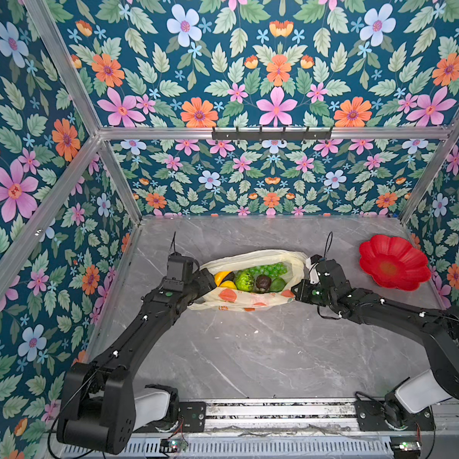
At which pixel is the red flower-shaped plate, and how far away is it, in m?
(394, 262), 1.087 m
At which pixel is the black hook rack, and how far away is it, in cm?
(307, 135), 93.5 cm
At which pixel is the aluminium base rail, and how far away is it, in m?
(321, 429), 0.737 m
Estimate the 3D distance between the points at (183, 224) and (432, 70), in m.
1.015
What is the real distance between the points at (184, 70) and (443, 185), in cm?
96.3
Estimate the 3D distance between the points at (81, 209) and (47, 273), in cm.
24.0
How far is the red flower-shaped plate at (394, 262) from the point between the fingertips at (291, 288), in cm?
46.0
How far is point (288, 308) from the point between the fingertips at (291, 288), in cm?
9.6
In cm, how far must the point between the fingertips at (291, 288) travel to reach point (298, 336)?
15.6
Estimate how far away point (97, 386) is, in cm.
45.5
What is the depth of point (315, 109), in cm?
90.4
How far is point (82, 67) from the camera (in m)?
0.806
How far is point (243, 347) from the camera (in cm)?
88.2
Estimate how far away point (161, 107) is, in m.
0.893
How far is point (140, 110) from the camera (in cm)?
90.3
